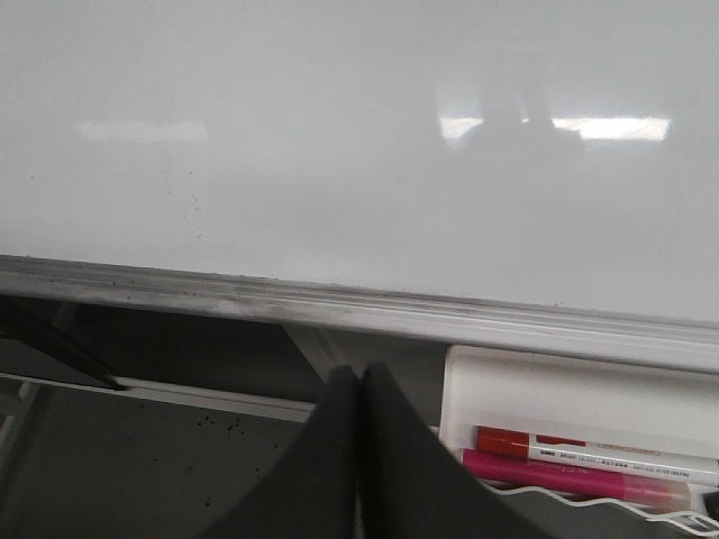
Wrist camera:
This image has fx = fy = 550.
> is the red marker @ (584, 448) nearer to camera compared to the whiteboard @ (336, 134)
nope
> Which has more distance from the camera: the spot at (393, 381) or the white tray @ (561, 393)?
white tray @ (561, 393)
> Is the spot at (329, 25) or is the pink marker @ (573, 480) the farther one from the camera?
pink marker @ (573, 480)
> As seen in the photo, which lies farther from the camera: the spot at (487, 493) or the spot at (662, 215)?
spot at (662, 215)
